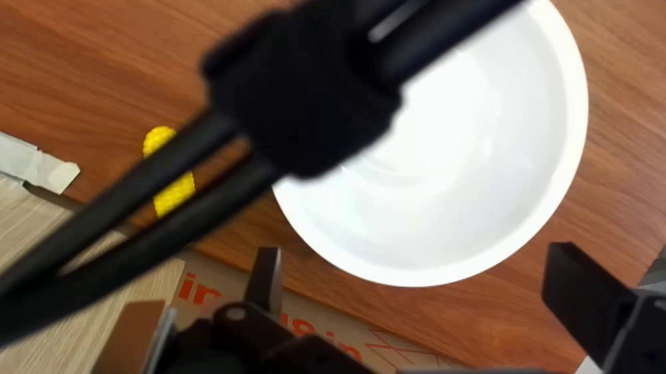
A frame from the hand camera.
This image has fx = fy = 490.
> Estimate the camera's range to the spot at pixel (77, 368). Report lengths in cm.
26.1 centimetres
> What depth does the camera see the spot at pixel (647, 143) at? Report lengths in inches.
16.0 inches
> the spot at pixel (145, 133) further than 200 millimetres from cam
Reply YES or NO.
YES
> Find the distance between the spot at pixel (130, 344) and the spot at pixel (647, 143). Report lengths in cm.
43.5 centimetres
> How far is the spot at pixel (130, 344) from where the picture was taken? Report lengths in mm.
97 millimetres
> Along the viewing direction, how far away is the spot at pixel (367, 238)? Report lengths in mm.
346 millimetres
